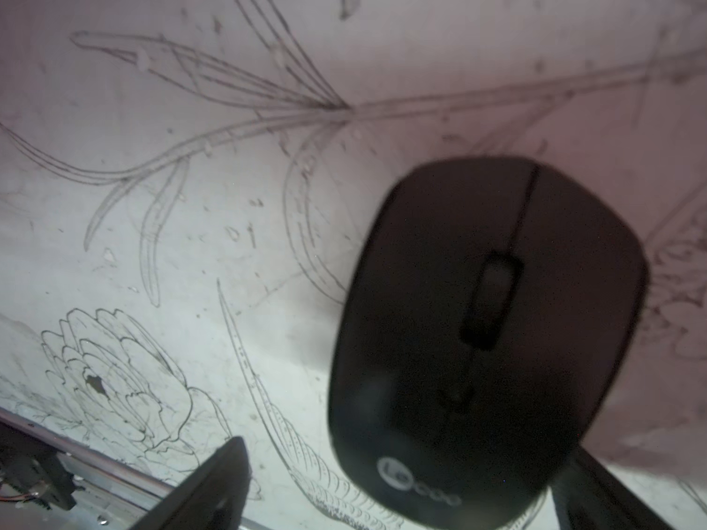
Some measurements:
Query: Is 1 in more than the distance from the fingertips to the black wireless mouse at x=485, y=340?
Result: no
